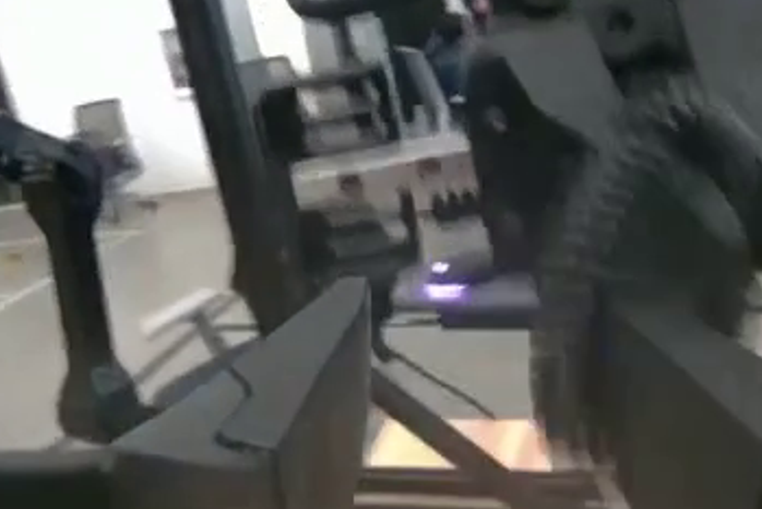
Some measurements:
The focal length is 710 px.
In which direction and by how much should the end effector translate sideways to align with the black coil at (588,304)?
=> right by 0.6 inches
